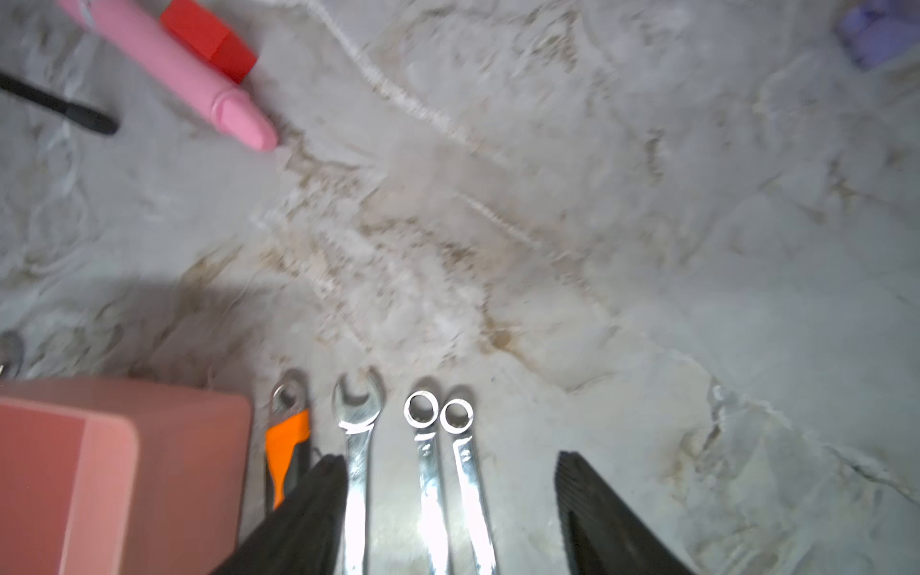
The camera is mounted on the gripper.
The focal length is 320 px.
Q: Distance of the small silver open-end wrench located at (x=465, y=452) from the gripper fingertips (centimetres)?
A: It's 12.5 centimeters.
